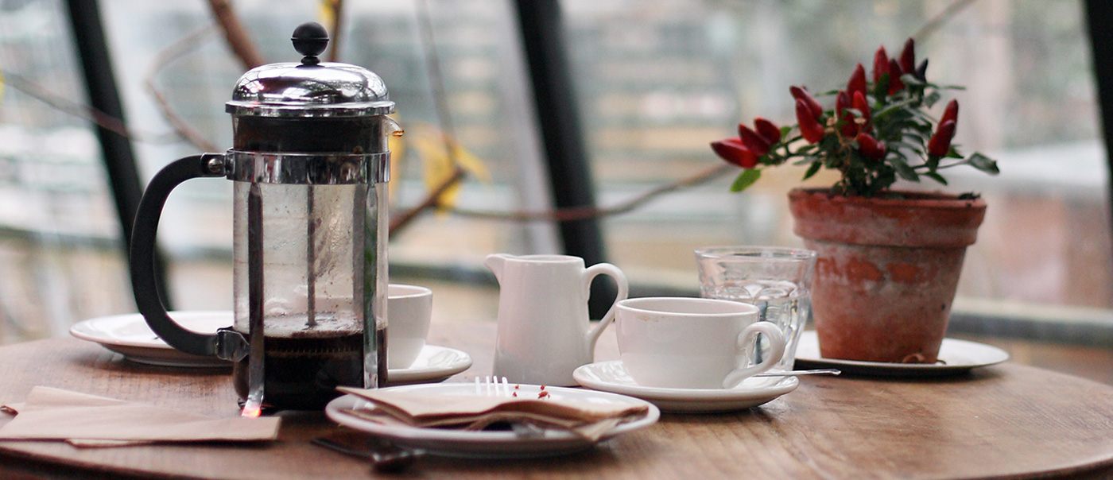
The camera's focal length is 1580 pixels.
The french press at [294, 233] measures 15.6 cm across.
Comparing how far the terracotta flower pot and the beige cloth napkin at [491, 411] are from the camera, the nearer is the beige cloth napkin.
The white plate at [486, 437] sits 89.3 cm from the camera.
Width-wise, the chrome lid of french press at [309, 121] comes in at 10.1 cm.
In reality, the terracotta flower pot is 13.5 cm wide.
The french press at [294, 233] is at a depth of 99.6 cm.
